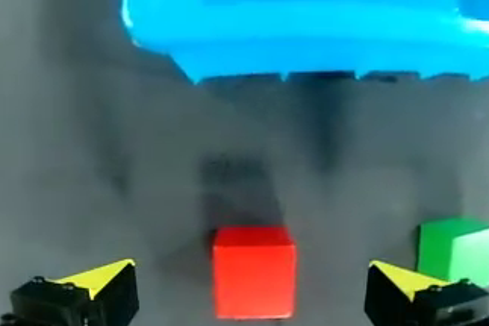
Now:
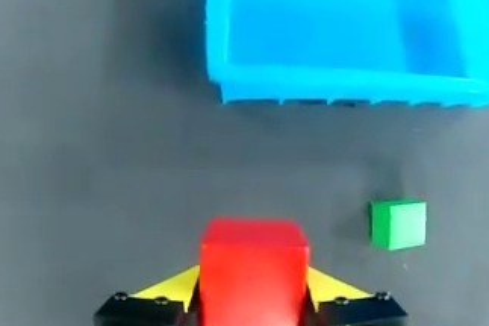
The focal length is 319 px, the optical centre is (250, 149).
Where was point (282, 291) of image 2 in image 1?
moved
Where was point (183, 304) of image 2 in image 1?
on the gripper
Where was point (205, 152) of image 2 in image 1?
[173, 166]
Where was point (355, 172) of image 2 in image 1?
[399, 183]
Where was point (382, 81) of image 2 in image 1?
[463, 44]
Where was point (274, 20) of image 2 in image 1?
out of view
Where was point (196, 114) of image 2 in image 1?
[157, 109]
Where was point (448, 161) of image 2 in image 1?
out of view
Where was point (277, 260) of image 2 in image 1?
moved
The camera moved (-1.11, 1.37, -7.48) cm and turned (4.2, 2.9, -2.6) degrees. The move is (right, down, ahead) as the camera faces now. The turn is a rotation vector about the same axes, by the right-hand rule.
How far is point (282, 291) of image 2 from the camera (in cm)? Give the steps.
In image 1: it moved, so can't triangulate
Depth by eye ≈ 9.0 cm
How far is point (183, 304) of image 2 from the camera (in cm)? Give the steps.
In image 1: it moves with the camera, so can't triangulate
Depth by eye ≈ 8.6 cm
